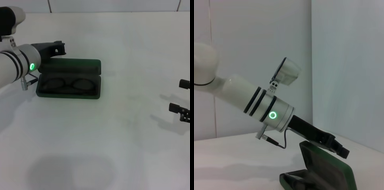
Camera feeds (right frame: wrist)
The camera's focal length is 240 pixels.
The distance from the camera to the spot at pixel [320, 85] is 84.3 cm.
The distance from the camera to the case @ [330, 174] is 39.3 cm.
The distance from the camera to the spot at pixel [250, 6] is 76.2 cm.
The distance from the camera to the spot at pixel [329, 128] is 80.3 cm.
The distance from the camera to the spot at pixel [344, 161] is 56.7 cm.
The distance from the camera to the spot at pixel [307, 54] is 88.5 cm.
